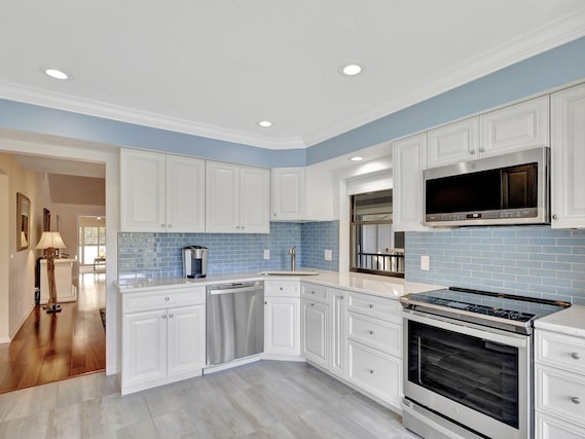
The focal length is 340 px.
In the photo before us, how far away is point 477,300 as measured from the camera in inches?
85.8

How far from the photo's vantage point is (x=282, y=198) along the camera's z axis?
3966mm

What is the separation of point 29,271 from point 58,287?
1042 millimetres

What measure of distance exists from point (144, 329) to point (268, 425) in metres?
1.35

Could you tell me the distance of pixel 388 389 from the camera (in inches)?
99.5

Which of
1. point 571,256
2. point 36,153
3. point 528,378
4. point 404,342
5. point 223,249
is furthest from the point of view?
point 223,249

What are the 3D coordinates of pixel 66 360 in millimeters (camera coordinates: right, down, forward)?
(-2444, 1524, 3734)

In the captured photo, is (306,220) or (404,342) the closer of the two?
(404,342)

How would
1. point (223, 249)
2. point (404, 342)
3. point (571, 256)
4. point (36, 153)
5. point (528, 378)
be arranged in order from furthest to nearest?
point (223, 249), point (36, 153), point (404, 342), point (571, 256), point (528, 378)

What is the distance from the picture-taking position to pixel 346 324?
2.92 m

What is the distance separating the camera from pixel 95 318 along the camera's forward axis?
5.58 m

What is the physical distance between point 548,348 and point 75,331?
5460 millimetres

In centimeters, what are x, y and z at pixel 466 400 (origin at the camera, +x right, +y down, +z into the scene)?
(105, 109, 199)

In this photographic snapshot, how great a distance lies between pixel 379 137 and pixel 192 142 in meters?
1.85

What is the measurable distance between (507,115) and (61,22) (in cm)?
257

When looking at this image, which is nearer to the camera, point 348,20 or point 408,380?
point 348,20

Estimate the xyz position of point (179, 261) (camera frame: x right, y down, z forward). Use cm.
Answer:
(-121, 45, 365)

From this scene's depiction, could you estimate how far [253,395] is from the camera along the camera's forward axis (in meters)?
2.86

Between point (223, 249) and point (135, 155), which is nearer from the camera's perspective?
point (135, 155)

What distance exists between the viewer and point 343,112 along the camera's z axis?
3034mm

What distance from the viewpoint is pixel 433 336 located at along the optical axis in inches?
85.7

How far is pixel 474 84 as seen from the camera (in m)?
2.15

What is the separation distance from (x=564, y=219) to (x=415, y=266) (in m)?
1.38
